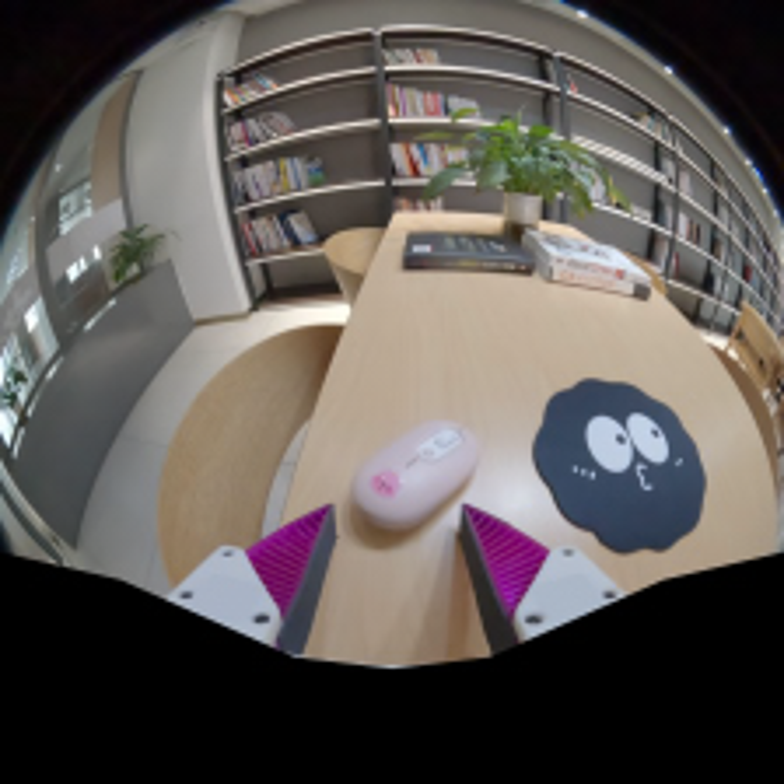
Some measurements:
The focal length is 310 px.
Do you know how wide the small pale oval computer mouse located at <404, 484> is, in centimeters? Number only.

5.1

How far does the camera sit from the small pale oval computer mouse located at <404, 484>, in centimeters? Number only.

18.7

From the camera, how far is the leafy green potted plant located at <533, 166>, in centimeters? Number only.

43.6

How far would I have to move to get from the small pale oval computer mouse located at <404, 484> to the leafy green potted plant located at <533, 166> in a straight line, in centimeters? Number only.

63.2

